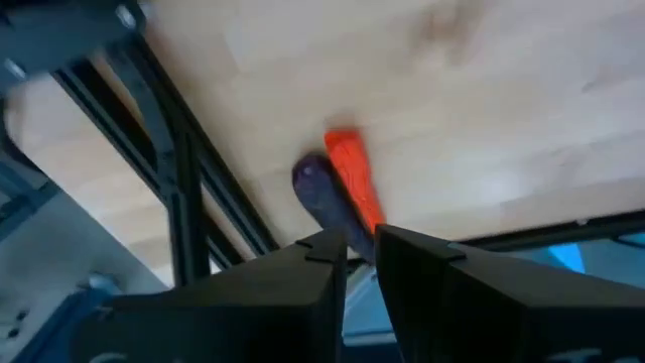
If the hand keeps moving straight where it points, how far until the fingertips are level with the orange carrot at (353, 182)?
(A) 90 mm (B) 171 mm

(B)

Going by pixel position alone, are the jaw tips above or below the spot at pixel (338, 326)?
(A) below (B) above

(B)

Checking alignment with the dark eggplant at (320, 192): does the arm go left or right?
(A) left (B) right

(A)

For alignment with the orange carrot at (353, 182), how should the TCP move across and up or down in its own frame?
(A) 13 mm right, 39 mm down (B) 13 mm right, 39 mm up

(A)

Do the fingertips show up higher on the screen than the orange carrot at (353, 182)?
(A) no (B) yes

(A)

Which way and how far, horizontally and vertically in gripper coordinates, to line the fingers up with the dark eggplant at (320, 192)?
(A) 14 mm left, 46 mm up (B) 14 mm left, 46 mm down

(B)

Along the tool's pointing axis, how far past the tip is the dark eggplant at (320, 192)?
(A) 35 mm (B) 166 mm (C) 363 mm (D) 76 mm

(B)

